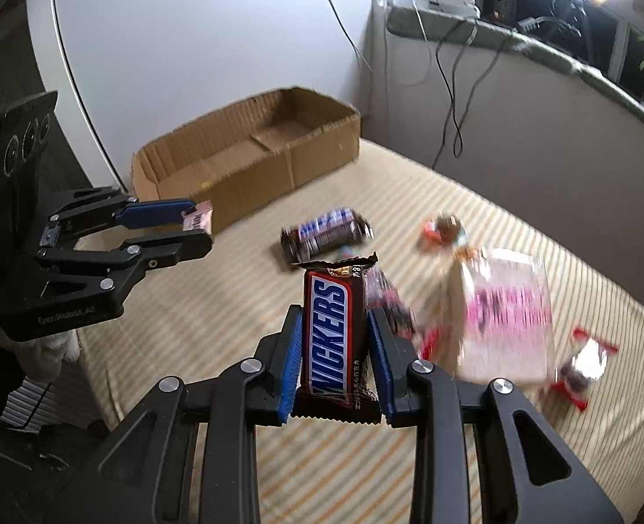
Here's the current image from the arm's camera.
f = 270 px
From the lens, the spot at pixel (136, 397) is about 6.6in away.
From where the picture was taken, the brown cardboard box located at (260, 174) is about 9.6in away.
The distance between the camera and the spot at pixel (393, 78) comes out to 21.2in.
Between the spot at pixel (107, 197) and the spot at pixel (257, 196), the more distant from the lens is the spot at pixel (257, 196).
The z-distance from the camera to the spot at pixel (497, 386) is 2.5in.
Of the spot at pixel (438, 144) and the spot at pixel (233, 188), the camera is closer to the spot at pixel (233, 188).
